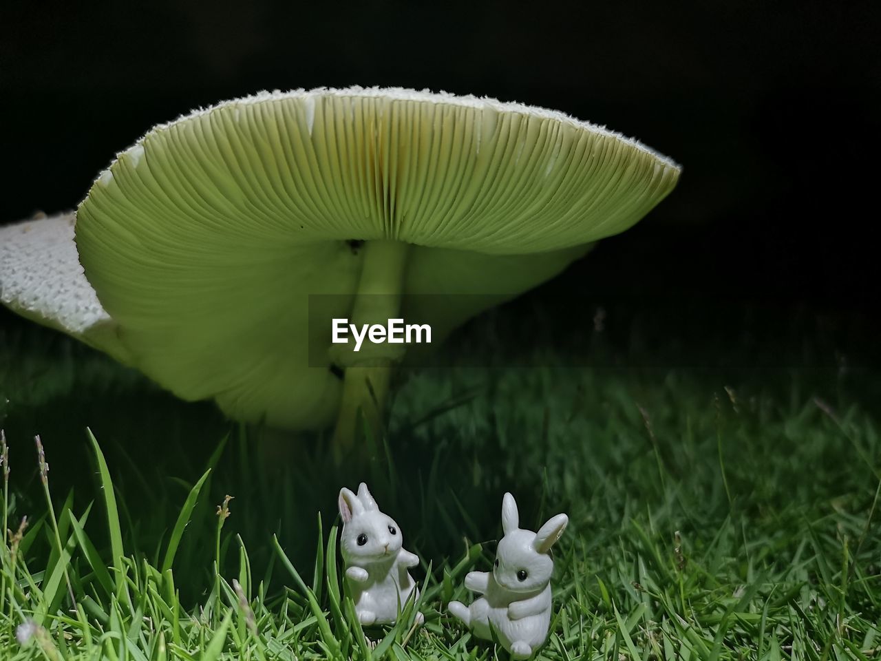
What's the real length of the smaller white rabbit figurine at column 374, row 560, longest dimension?
0.032m
From this photo, how wide is the mushroom stem at column 372, row 356?
0.015m
Say which is nearer to the lens: the green grass blade at column 110, row 513 or the mushroom stem at column 372, row 356.
the green grass blade
What is the length of the green mushroom cap at column 299, row 219 at its widest or tallest, whichever is longer?
0.141m
